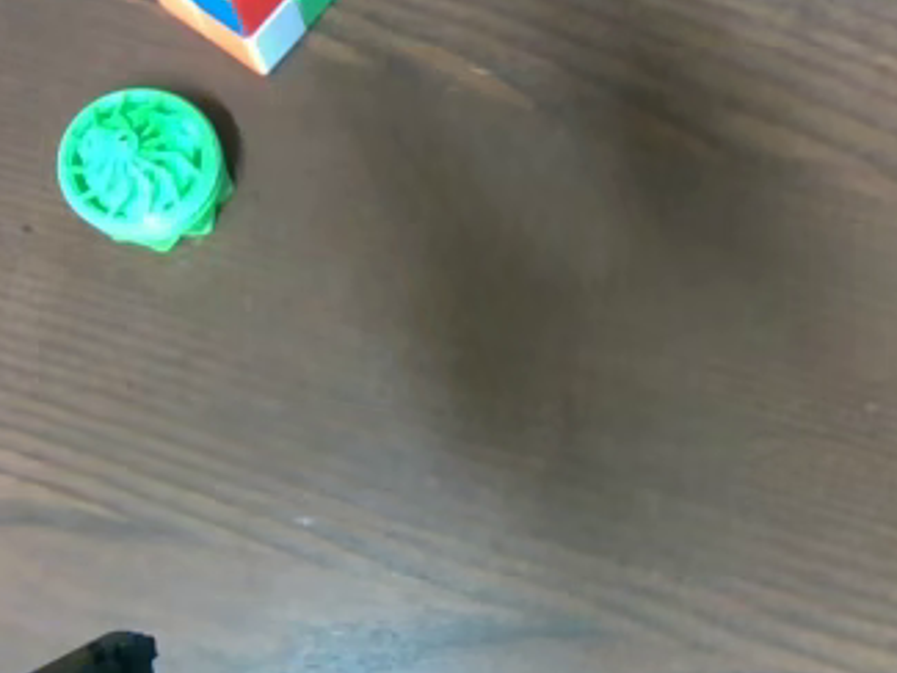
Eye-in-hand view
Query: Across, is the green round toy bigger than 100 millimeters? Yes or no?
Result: No
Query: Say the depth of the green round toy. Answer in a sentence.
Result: The camera is 296 millimeters from the green round toy.
